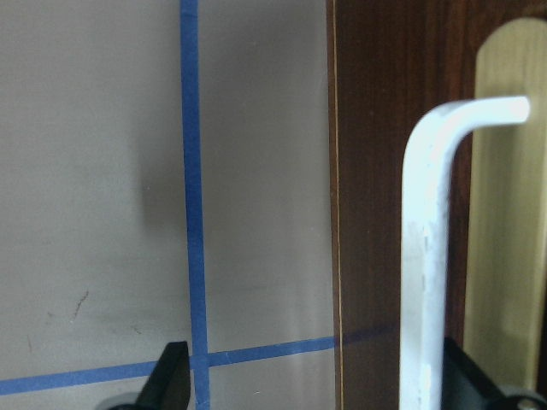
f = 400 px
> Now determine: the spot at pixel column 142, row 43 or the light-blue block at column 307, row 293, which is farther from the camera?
This image doesn't seem to have a light-blue block in it.
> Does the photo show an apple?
No
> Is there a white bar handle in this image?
Yes
